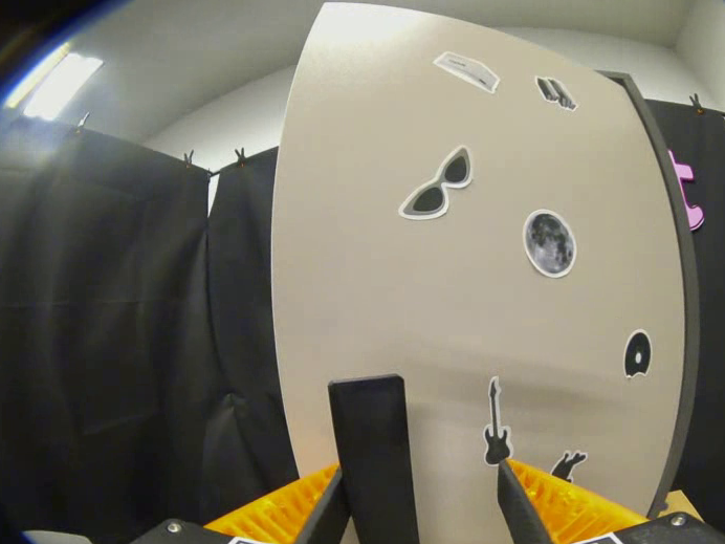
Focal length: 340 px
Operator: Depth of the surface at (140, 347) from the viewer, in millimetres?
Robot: approx. 957 mm
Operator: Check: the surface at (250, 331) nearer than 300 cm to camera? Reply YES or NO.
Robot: YES
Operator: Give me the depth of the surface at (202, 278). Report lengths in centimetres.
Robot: approx. 119.0 cm
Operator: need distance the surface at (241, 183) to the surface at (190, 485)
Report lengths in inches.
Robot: approx. 49.3 in
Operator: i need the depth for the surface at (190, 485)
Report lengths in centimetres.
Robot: approx. 83.4 cm
